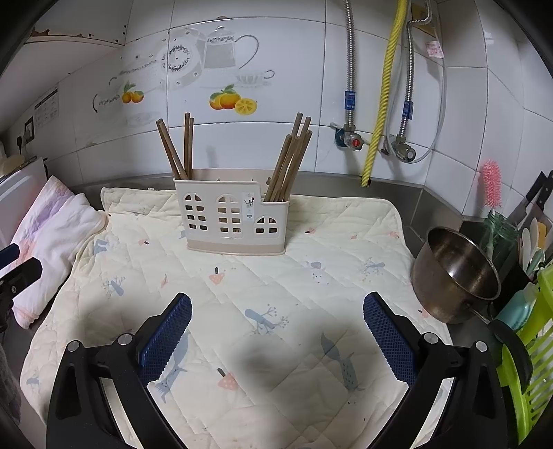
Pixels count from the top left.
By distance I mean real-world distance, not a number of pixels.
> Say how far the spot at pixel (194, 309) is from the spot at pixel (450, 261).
about 48.7cm
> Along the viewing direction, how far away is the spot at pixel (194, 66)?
about 31.4cm
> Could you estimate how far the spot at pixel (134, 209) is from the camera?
about 43.4cm
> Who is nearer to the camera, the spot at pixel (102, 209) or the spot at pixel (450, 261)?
the spot at pixel (450, 261)
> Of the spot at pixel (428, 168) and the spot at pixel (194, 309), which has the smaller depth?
the spot at pixel (194, 309)
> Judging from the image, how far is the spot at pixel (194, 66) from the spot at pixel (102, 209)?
about 44.1cm
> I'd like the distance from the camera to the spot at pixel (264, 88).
about 35.7cm
